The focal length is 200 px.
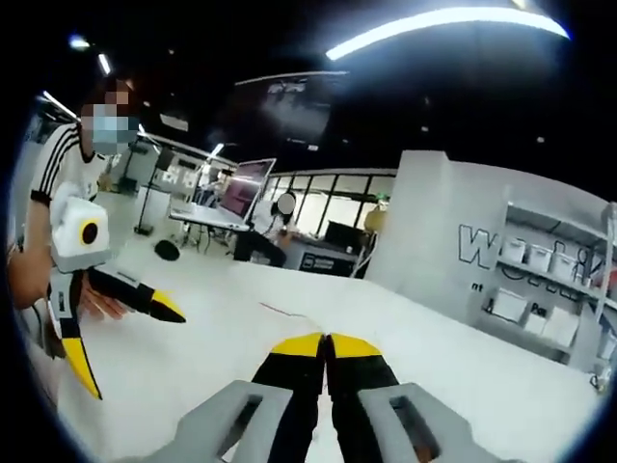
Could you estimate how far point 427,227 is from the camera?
100.72 inches

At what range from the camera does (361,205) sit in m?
4.237

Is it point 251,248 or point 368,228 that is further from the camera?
point 368,228

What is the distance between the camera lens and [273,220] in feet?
7.769

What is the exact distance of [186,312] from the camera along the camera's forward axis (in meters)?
0.281

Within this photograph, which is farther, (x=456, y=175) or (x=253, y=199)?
(x=456, y=175)

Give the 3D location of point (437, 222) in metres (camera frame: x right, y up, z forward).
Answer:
(1.597, 0.252, 2.467)

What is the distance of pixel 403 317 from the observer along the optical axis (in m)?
0.648

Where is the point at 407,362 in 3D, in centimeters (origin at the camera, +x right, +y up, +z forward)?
(18.2, -25.7, 34.6)

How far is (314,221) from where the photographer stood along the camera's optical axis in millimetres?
5054

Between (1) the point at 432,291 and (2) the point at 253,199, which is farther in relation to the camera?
(1) the point at 432,291

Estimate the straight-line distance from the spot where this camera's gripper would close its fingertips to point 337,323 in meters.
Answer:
0.371

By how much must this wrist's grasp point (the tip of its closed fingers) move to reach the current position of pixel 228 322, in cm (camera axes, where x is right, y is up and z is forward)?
(-17.6, -9.0, 18.4)

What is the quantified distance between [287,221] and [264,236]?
338 millimetres

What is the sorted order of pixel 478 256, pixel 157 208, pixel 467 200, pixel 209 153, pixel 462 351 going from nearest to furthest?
pixel 462 351 < pixel 478 256 < pixel 467 200 < pixel 157 208 < pixel 209 153

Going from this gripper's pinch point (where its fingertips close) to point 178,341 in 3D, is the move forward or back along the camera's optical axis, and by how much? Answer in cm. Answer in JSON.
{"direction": "forward", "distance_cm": 7.6}

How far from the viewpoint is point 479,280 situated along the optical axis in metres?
1.971

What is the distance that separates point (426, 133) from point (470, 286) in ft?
7.293

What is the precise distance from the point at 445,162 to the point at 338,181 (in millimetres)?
2764

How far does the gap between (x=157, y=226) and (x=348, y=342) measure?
13.456ft

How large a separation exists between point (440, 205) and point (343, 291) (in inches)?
92.75

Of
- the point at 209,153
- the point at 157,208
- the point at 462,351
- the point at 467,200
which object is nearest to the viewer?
the point at 462,351

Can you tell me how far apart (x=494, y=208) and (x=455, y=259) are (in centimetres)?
91.5

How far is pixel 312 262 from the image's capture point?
2500mm

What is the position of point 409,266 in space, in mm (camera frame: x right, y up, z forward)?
(1247, -369, 2673)

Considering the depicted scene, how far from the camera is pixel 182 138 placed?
4111 mm

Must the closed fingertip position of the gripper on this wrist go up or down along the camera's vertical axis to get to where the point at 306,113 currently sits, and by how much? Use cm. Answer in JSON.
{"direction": "up", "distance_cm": 48.7}
